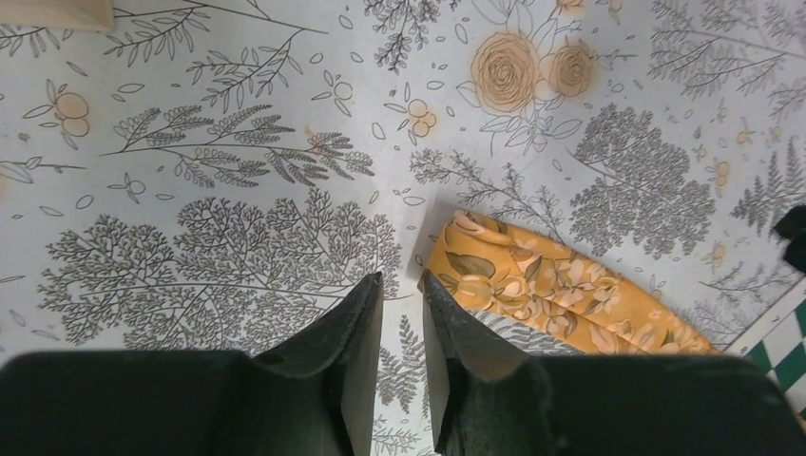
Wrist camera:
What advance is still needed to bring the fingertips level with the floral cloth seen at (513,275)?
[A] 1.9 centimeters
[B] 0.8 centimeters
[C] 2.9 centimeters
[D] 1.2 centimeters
C
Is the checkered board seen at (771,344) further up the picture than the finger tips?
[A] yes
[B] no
B
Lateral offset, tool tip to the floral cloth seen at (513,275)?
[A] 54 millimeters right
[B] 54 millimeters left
A
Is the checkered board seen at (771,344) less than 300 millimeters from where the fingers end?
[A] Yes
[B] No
B
